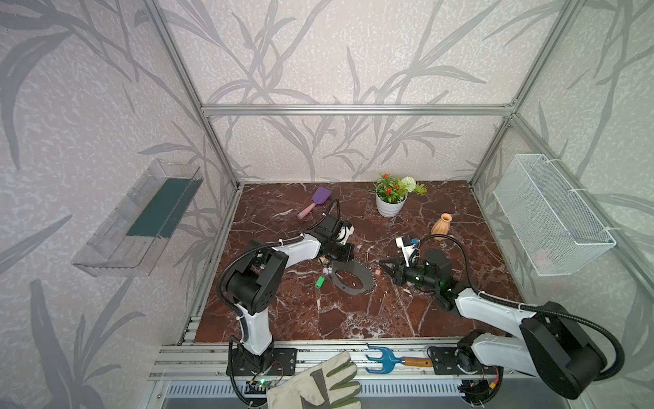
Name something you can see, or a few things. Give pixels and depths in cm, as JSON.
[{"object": "white green work glove", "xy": [333, 383], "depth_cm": 71.0}, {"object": "purple pink toy spatula", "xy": [321, 194], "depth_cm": 116.3}, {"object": "white wire mesh basket", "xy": [567, 240], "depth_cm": 61.5}, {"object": "white pot with flowers", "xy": [391, 195], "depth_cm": 99.4}, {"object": "green circuit board", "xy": [252, 387], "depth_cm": 73.0}]
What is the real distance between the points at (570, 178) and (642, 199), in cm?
17.5
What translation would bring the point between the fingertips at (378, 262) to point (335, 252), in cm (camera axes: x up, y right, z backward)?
3.5, -14.1, 0.2
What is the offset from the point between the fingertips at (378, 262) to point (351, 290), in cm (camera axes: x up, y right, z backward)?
-11.6, -8.8, -6.6
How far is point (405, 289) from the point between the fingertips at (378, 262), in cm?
16.5
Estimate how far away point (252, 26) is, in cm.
77.0
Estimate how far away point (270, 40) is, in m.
0.799
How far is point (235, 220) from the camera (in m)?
1.090
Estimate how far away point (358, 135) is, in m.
1.074
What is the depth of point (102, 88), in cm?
59.0
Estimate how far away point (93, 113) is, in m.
0.568
